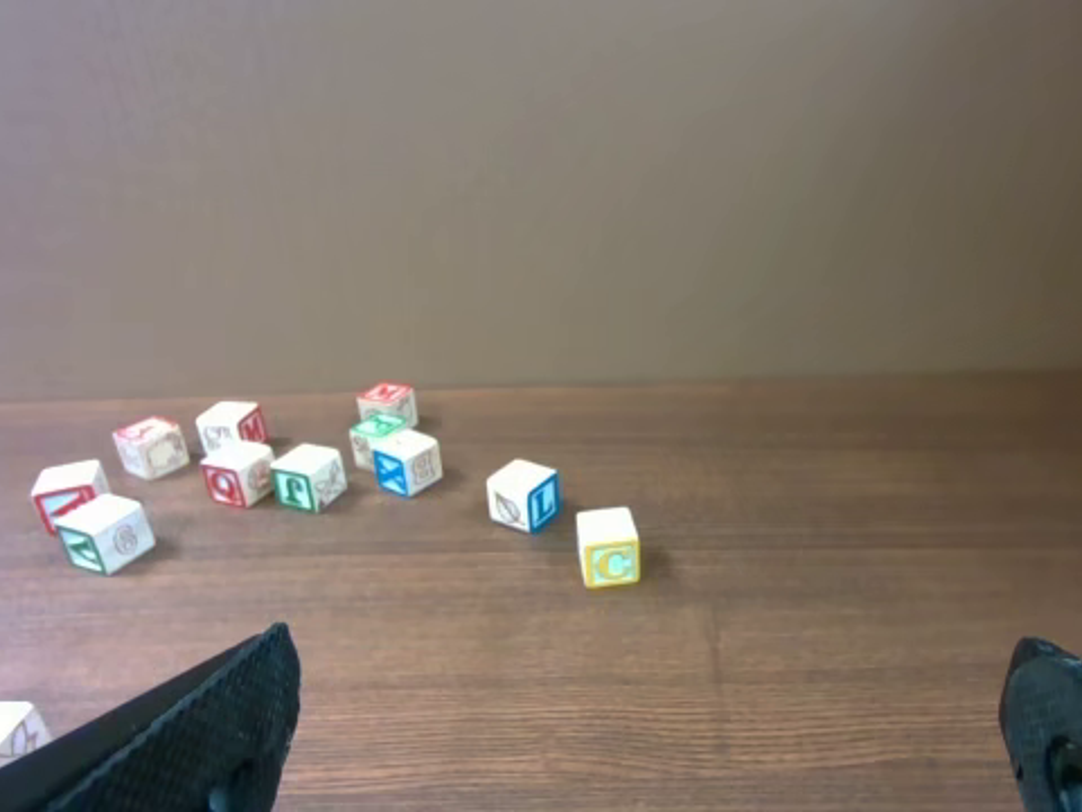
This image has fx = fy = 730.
Question: If the green-faced cube at (104, 531) were mistakenly moved to exactly where the numbered cube at (526, 483) is, would it shift to the right or left?
Answer: Right.

Question: Reading the image from its right edge, does the green-faced cube at (104, 531) come later than the numbered cube at (526, 483)?
Answer: Yes.

